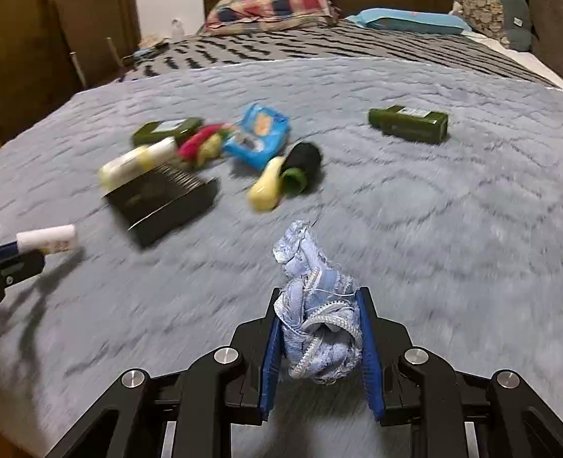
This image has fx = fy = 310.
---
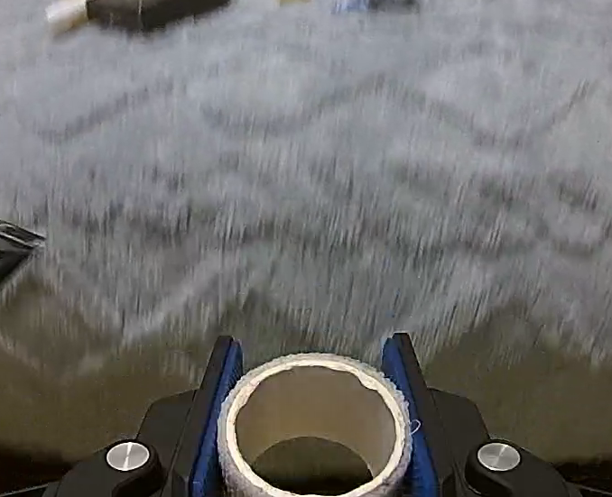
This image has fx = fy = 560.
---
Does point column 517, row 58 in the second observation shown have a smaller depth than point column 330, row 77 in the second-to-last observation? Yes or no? Yes.
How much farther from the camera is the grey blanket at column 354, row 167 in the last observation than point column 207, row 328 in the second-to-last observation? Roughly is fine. 6cm.
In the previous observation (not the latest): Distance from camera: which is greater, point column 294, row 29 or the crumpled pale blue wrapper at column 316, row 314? Point column 294, row 29.
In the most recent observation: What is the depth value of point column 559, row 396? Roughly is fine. 21cm.
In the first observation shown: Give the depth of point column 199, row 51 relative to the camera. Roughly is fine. 106cm.
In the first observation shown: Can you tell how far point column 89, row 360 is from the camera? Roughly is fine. 14cm.
